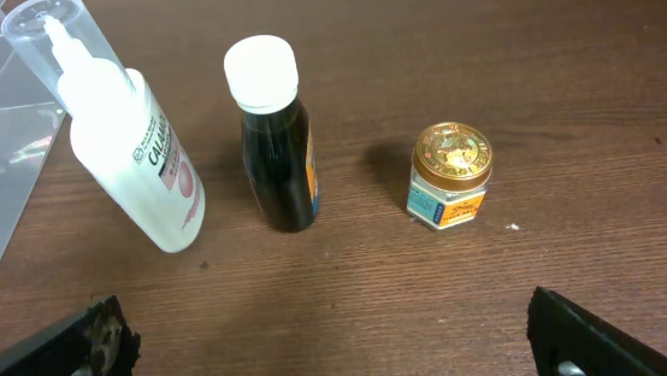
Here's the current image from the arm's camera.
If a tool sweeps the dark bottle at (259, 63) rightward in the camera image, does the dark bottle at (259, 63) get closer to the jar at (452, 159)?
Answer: yes
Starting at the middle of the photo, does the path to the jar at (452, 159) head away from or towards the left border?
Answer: away from
